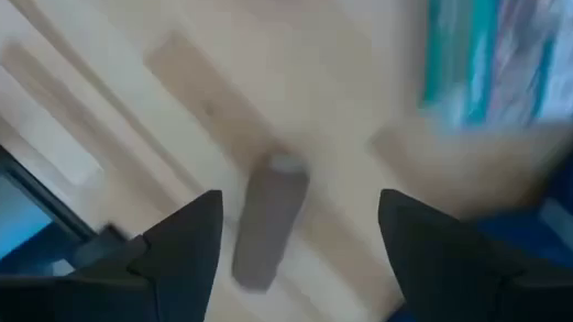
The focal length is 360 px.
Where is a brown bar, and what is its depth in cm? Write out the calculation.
Location: (271, 215)
Opposite edges: (242, 209), (292, 228)
Size in the image = √((292 - 242)² + (228 - 209)²) = 53 px
True size ≈ 4.1 cm
Depth = focal length · true size / size in the image = 360 · 4.1 / 53 = 27.8 cm
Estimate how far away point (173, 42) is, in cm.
25.6
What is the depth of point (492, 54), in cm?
20.2
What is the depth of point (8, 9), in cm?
25.4
